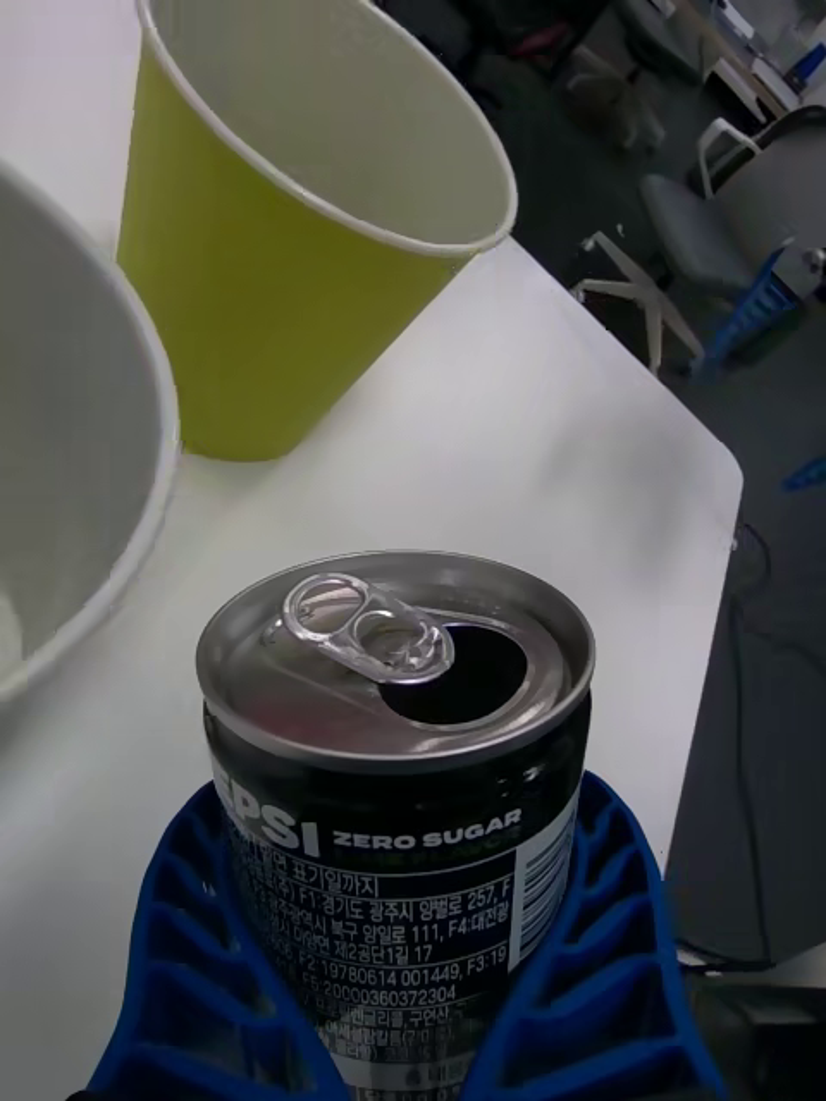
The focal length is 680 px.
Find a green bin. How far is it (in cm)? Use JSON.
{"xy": [277, 277], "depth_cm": 31.8}
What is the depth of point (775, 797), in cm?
195.6
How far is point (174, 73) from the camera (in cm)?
27.0
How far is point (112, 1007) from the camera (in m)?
0.313
